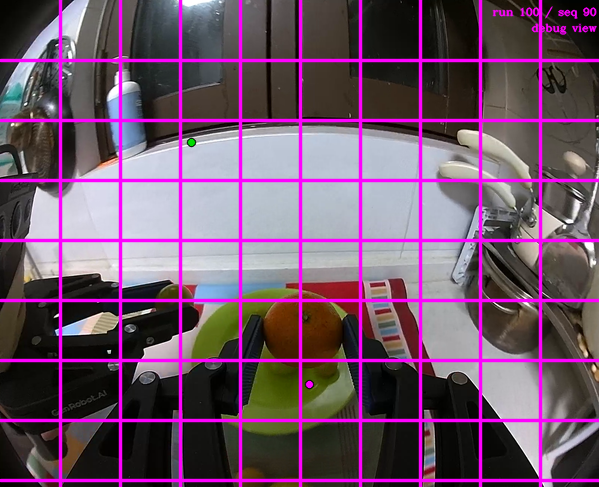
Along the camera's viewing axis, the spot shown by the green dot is 10.7 inches out.
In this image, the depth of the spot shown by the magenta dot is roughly 9.6 inches.
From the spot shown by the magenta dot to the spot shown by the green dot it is 14.1 inches.
